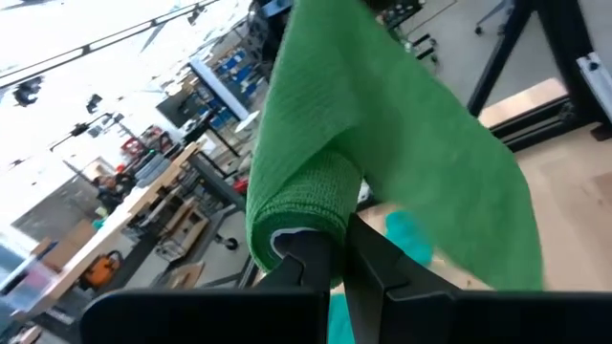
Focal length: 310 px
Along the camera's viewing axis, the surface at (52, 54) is 3.253 meters out.
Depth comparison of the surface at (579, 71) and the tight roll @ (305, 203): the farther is the surface at (579, 71).
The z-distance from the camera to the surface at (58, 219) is 3.477 meters.
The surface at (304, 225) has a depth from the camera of 0.093 meters.
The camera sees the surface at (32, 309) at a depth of 1.363 meters.
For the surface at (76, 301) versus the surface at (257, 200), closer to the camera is the surface at (257, 200).
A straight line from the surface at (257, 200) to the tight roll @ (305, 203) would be 0.017 meters long.
